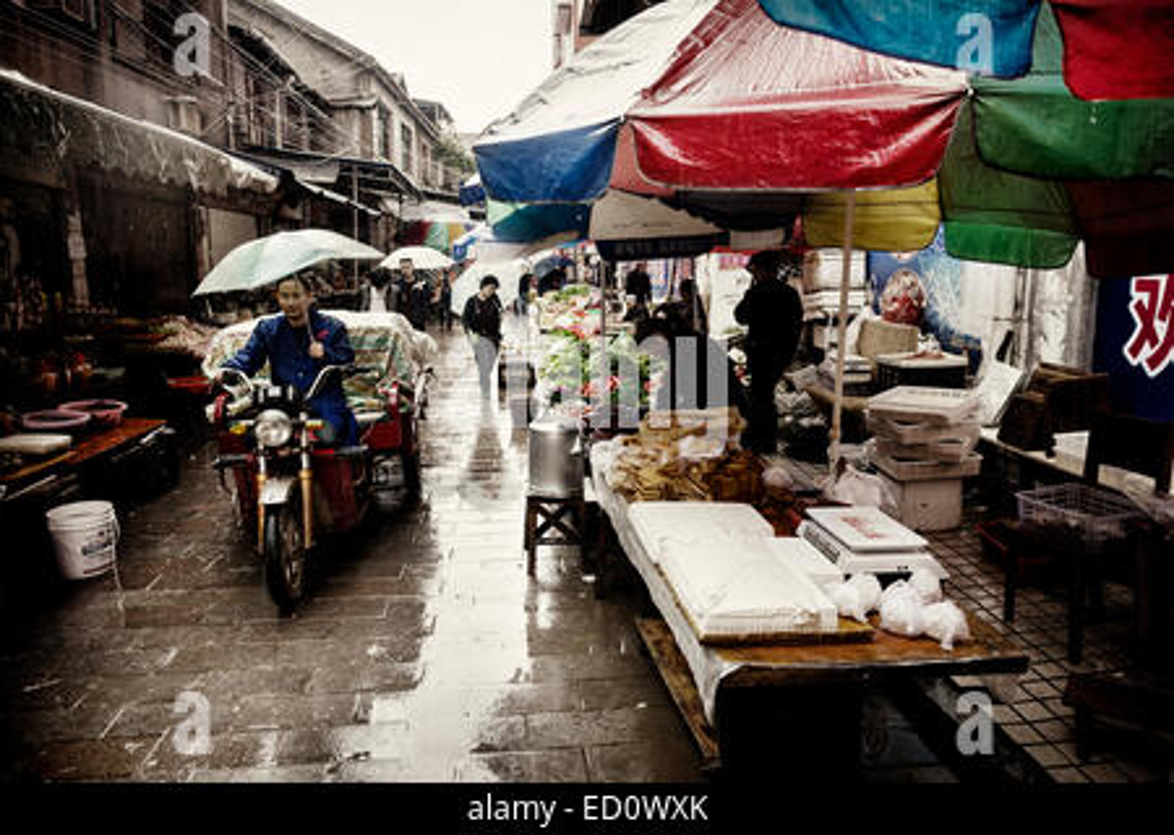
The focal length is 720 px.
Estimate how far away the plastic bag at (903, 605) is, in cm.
301.6
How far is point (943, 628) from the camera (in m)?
2.93
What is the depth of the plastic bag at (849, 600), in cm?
312.9
